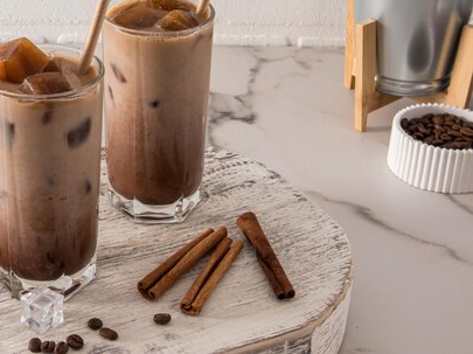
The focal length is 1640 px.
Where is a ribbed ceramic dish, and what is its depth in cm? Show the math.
Location: (430, 157)
Opposite edges: (395, 116), (466, 192)
Apparent size = √((466 - 395)² + (192 - 116)²) = 104 px
Actual size ≈ 7.5 cm
Distance = focal length × actual size / apparent size = 1640 × 7.5 / 104 = 118.3 cm
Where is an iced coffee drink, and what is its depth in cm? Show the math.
Location: (41, 162)
Opposite edges: (29, 41), (48, 284)
Apparent size = √((48 - 29)² + (284 - 41)²) = 244 px
Actual size ≈ 14.2 cm
Distance = focal length × actual size / apparent size = 1640 × 14.2 / 244 = 95.4 cm
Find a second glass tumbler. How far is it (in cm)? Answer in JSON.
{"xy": [157, 103], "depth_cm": 102.8}
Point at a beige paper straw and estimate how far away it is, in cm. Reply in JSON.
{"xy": [103, 1], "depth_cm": 94.8}
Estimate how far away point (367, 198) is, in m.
1.186
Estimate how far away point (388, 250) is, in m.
1.119
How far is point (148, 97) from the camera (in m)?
1.026
